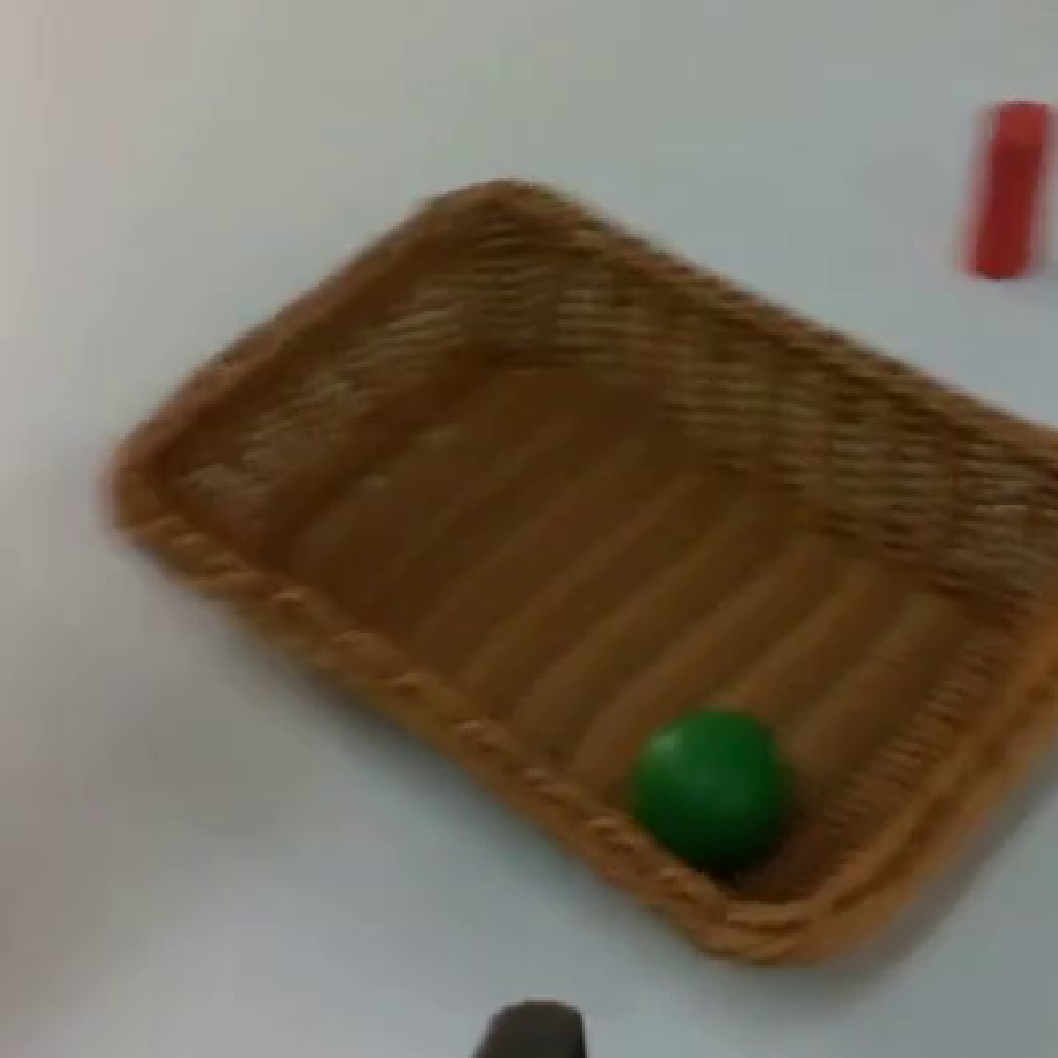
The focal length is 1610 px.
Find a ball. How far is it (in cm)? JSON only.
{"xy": [711, 782], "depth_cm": 44.3}
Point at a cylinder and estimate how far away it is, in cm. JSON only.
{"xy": [1011, 190], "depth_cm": 61.0}
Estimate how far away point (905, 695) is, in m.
0.498
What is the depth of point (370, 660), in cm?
44.8
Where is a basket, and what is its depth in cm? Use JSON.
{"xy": [506, 206], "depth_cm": 57.9}
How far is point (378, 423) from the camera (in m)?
0.579
